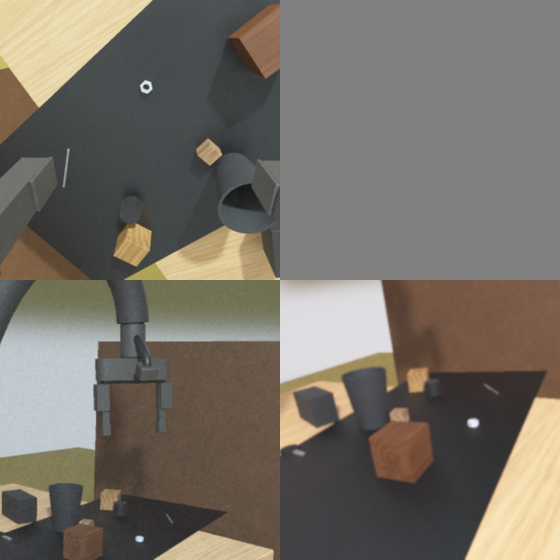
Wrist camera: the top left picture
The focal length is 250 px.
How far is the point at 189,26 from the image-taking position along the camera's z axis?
279mm

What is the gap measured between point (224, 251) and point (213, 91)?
0.265 m

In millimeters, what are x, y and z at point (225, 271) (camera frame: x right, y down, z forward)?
(146, 224, 421)

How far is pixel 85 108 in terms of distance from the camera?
1.084ft

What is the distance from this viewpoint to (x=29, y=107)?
2.921 ft

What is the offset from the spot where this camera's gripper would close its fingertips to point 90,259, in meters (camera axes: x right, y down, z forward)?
(-0.092, 0.193, 0.319)

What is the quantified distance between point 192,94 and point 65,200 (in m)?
0.250

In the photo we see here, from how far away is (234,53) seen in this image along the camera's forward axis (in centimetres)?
28.5

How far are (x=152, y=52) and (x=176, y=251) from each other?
31.7 cm

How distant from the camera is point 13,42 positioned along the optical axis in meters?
0.308

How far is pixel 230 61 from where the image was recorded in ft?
0.948

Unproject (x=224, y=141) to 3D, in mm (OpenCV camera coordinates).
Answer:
(113, 2, 328)

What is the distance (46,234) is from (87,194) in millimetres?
115

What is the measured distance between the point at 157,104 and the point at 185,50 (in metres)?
0.072

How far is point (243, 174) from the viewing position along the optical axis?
0.269 m

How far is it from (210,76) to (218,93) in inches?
0.91

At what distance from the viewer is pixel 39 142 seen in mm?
357

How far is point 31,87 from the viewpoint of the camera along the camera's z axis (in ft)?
1.078

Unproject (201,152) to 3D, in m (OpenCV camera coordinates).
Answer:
(0.079, 0.015, 0.316)
